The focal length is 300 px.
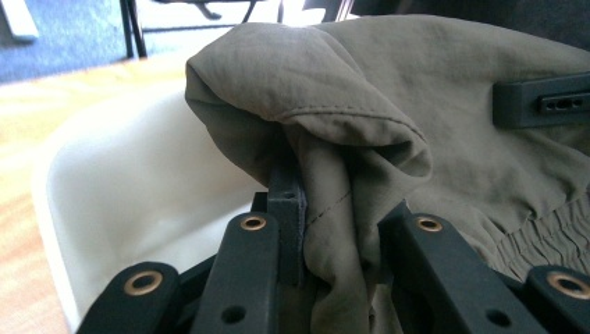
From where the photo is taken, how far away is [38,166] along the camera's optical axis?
0.10m

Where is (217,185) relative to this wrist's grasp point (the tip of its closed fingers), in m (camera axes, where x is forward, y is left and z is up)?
(0.095, 0.063, -0.005)

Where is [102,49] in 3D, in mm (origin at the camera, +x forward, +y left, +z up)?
(1133, 729, 447)

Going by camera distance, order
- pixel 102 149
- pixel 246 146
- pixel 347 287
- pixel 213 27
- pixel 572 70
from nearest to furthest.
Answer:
pixel 347 287 → pixel 246 146 → pixel 102 149 → pixel 572 70 → pixel 213 27

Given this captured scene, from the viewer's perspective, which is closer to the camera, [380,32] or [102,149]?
[102,149]

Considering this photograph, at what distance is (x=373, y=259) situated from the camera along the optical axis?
0.259ft

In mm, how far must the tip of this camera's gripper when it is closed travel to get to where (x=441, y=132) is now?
94

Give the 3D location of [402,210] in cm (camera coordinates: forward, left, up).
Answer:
(8.5, -3.0, -1.2)

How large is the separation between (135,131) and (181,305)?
0.332 feet

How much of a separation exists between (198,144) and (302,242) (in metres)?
0.11

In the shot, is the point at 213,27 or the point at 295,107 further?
the point at 213,27

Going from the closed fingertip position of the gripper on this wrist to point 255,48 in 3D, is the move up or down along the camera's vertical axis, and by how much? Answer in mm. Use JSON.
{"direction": "up", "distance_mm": 42}

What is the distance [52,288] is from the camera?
16.1 cm

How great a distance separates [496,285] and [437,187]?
0.11 meters

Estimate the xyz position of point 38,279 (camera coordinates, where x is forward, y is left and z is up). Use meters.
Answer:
(0.163, 0.139, -0.061)

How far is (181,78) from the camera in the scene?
28.0 cm

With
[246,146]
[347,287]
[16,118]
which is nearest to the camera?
[347,287]

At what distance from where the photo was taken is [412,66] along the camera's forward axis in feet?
0.54

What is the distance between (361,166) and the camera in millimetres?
87

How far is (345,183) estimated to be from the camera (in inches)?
3.39

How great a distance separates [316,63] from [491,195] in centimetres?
13.2

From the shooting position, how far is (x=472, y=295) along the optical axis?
5.2 centimetres

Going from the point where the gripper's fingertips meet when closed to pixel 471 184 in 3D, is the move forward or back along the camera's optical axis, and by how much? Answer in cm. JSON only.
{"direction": "forward", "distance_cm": 4.7}

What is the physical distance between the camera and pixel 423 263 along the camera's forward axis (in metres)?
0.06

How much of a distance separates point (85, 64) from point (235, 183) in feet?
3.83

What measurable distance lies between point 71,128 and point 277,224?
0.09 m

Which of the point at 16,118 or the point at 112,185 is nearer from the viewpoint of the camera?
the point at 112,185
